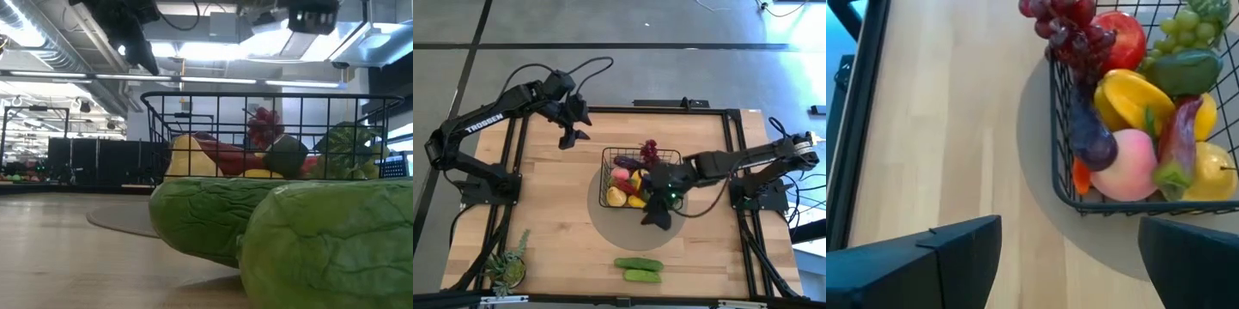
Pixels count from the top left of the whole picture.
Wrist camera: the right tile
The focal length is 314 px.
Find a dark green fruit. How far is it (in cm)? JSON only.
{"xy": [1182, 71], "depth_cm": 31.8}
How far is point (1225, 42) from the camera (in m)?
0.43
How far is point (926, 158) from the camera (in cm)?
38.7
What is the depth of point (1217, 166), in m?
0.29
